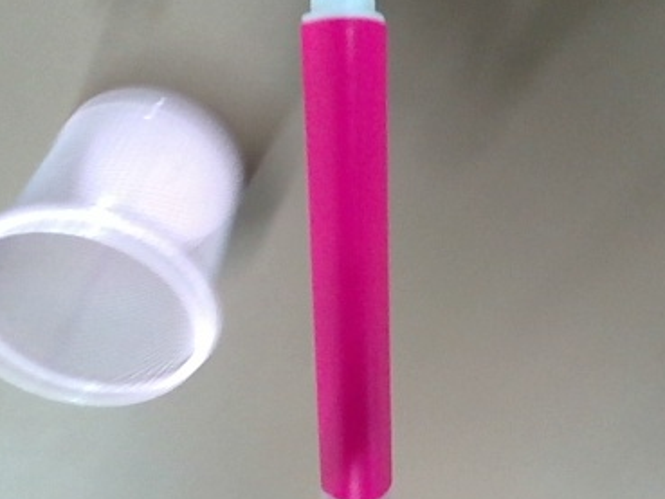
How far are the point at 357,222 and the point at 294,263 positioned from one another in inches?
9.43

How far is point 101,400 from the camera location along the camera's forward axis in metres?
0.283

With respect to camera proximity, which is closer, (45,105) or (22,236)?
(22,236)

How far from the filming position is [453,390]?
0.416 metres

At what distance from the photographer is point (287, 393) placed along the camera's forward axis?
420mm

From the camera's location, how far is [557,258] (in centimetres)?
35.4

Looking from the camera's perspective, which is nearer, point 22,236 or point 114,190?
point 114,190

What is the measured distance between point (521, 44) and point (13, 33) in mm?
204

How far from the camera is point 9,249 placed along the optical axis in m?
0.268

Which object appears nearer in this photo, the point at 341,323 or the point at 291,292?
the point at 341,323

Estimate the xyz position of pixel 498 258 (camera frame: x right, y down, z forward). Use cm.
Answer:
(8.6, 0.5, 35.5)

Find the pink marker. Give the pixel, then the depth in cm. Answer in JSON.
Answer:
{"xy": [350, 260], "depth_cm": 12.3}

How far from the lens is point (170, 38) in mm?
292

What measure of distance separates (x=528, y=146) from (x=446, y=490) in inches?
10.78

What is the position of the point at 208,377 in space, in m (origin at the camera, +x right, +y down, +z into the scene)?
(-0.072, 0.075, 0.413)

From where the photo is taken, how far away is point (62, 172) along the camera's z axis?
0.856 ft

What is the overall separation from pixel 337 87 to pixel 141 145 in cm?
17.5

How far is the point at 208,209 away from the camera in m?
0.279
